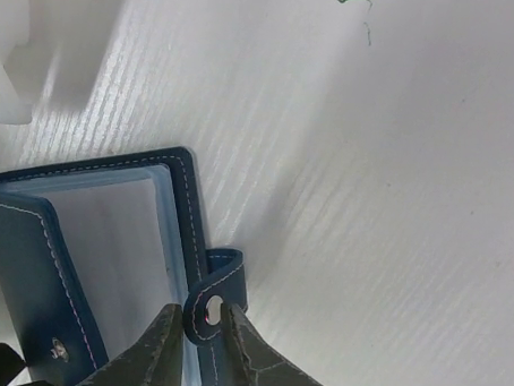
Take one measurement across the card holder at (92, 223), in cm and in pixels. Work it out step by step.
Actual size ≈ 8.6 cm
Edges: (4, 298), (242, 264)
Size in the image = √((242 − 4)² + (298 − 264)²) = 240 px
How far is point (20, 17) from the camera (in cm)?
16.7
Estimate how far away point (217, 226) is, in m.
0.187
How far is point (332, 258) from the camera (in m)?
0.188
